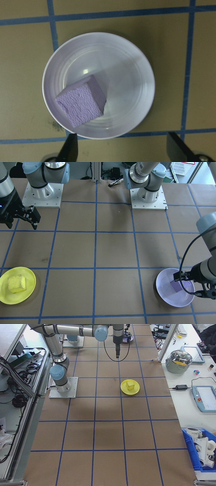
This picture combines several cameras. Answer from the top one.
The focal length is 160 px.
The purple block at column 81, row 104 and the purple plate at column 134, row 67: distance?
about 121 mm
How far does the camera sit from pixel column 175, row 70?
about 295 mm
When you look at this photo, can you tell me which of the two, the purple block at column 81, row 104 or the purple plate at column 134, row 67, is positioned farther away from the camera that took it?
the purple plate
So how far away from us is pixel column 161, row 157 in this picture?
about 345 mm
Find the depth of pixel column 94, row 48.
about 277 mm
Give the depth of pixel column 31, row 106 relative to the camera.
about 314 mm
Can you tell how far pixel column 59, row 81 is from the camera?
about 292 mm
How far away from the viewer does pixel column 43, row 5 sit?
about 267 mm
